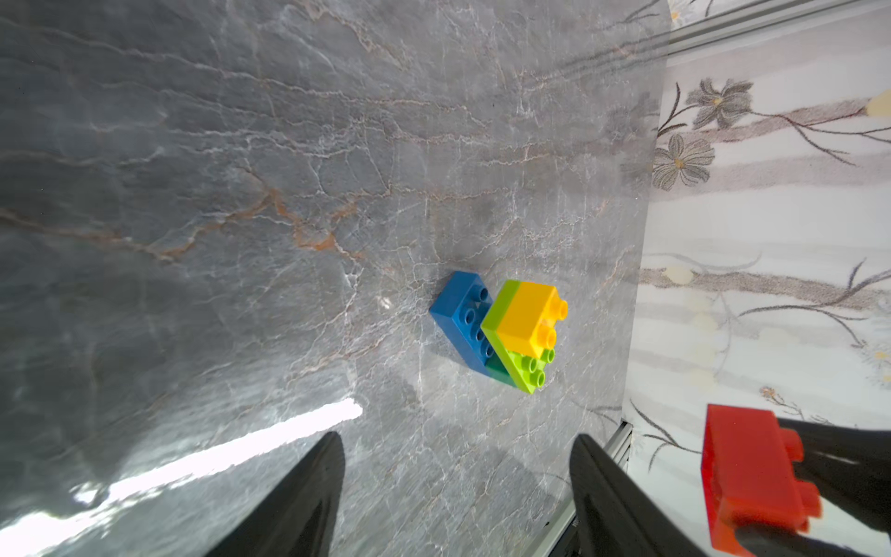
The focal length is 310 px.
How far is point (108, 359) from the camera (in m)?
0.090
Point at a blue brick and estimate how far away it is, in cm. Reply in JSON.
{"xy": [462, 304], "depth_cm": 18.2}
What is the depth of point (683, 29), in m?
0.587
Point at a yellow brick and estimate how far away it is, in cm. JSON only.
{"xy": [527, 333], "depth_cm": 14.7}
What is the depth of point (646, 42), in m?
0.470
